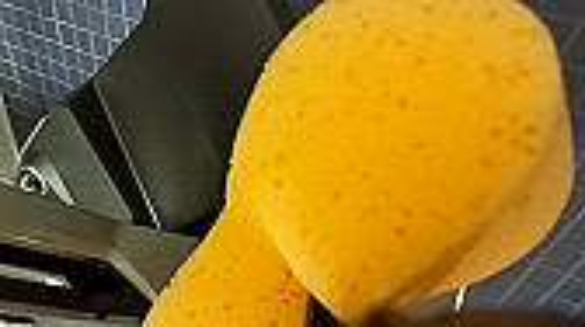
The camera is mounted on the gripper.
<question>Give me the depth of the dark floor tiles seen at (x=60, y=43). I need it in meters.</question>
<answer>0.724</answer>
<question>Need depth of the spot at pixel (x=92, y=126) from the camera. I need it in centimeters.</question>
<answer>40.5</answer>
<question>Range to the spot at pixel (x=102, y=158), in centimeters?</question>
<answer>40.4</answer>
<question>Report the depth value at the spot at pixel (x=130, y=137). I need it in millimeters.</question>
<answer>407</answer>
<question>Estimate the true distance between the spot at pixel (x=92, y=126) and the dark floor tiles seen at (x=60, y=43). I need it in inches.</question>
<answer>19.2</answer>
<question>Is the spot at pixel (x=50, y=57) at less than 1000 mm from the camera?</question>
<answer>yes</answer>
